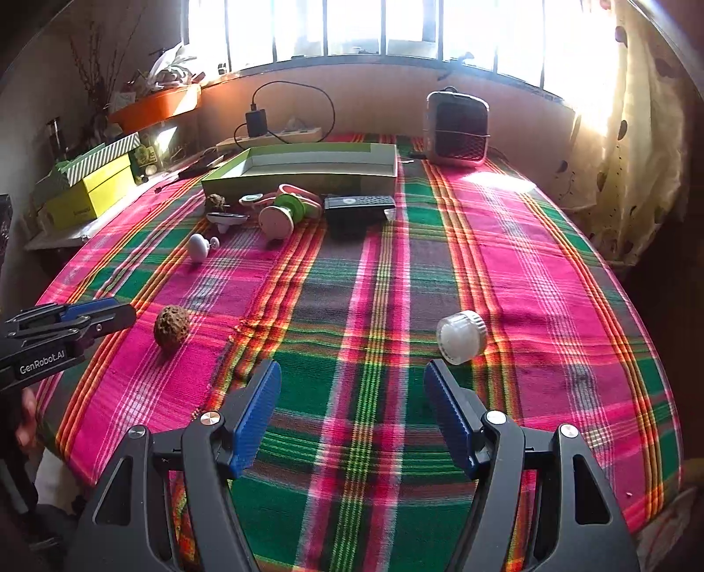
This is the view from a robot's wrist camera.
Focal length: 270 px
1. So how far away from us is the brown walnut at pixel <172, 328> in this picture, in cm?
Roughly 14.0 cm.
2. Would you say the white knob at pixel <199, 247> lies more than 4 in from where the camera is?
yes
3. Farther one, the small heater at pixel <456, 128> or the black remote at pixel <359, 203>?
It would be the small heater.
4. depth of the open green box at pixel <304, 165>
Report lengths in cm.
Approximately 38.6 cm.
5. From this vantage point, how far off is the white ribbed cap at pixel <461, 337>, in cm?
13.1 cm.
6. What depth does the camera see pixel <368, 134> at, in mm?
Pixel <368, 134> sits about 590 mm away.
